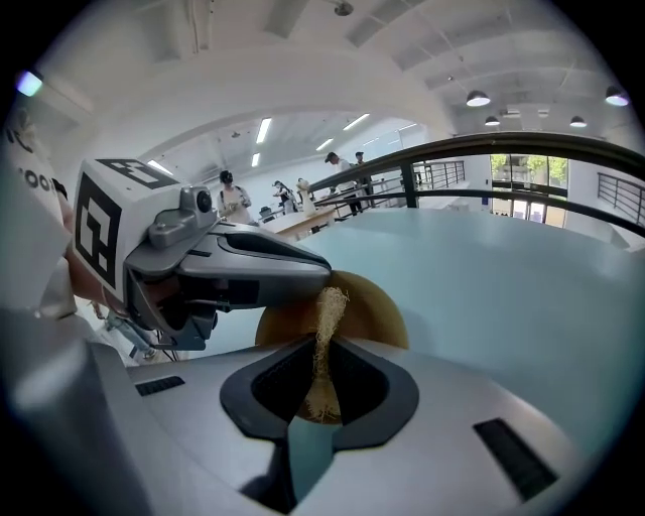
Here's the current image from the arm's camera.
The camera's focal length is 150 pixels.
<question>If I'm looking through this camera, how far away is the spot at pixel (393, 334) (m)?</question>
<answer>0.109</answer>
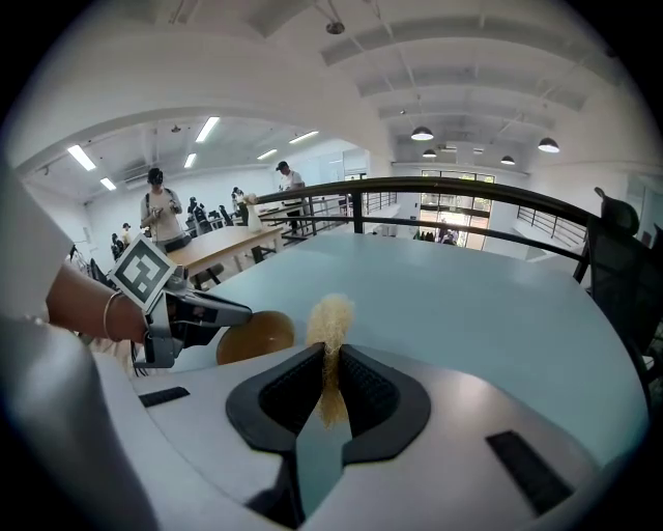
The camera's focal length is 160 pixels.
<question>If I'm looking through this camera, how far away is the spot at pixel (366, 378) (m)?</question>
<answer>0.072</answer>
